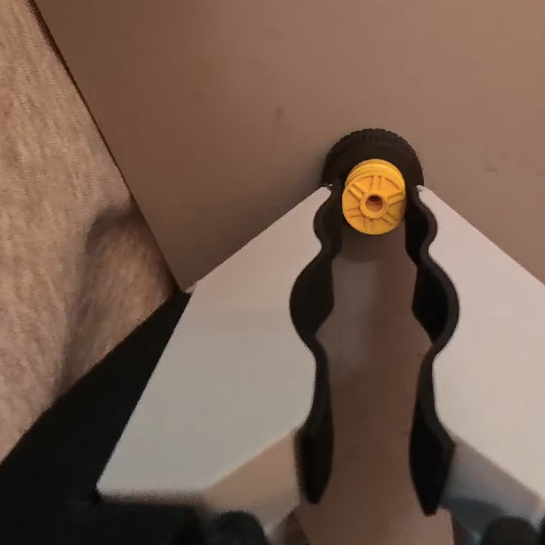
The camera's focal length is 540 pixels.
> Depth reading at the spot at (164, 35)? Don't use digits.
Sixteen centimetres.
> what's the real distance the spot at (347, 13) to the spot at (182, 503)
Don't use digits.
Thirteen centimetres.
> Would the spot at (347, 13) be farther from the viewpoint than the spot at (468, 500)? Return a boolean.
True
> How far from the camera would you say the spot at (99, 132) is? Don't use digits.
Seventeen centimetres.
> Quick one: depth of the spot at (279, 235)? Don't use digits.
Eleven centimetres.
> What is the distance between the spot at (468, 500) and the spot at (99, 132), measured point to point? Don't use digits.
Fifteen centimetres.
